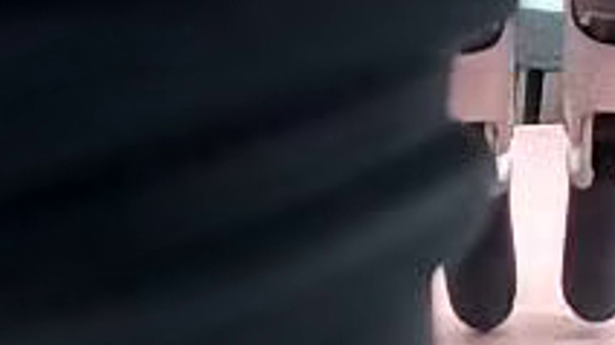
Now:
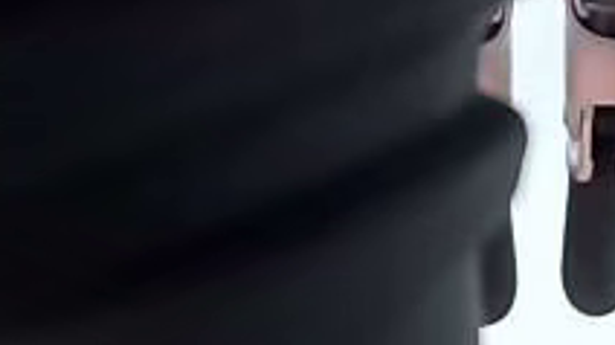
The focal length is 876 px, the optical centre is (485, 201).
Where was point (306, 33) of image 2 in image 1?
on the gripper
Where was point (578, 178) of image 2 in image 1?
on the gripper
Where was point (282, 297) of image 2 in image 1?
on the gripper
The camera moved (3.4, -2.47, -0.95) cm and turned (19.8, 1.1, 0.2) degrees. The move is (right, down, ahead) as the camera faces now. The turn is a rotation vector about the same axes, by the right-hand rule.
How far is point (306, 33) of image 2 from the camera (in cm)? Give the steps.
Same point in image 1: it moves with the camera, so can't triangulate
Depth by eye ≈ 5.3 cm
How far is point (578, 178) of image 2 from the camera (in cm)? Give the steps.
Same point in image 1: it moves with the camera, so can't triangulate
Depth by eye ≈ 16.6 cm
